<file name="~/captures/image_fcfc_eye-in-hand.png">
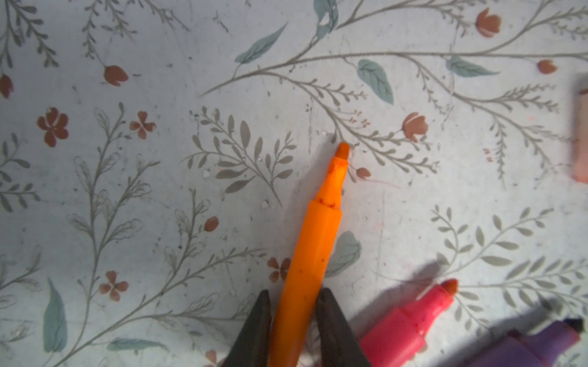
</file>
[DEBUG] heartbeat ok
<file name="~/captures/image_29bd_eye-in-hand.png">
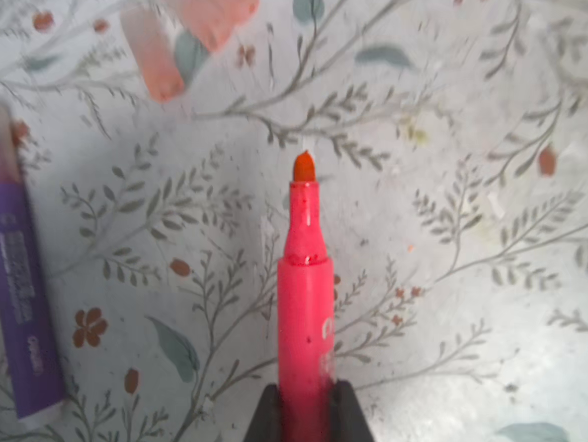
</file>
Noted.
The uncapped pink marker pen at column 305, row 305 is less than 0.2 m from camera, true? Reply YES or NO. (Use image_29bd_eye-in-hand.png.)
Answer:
YES.
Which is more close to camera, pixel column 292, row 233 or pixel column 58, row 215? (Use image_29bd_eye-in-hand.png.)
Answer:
pixel column 292, row 233
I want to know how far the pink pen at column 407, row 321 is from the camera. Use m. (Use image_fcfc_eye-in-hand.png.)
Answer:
0.08
